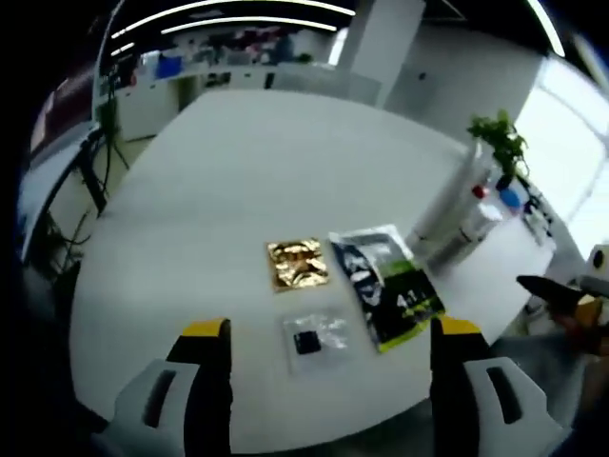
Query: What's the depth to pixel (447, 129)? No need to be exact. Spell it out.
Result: Two hundred one centimetres
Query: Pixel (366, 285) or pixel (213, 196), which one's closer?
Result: Pixel (366, 285)
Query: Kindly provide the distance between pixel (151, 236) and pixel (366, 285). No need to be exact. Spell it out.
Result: Twenty-eight centimetres
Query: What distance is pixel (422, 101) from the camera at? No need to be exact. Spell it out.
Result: Two hundred twenty-one centimetres
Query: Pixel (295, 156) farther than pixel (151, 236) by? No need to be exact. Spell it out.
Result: Eighteen centimetres
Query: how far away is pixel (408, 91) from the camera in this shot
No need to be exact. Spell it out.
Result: Two hundred thirty-five centimetres
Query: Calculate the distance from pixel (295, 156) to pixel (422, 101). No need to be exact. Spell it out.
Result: Two hundred ninety-five centimetres
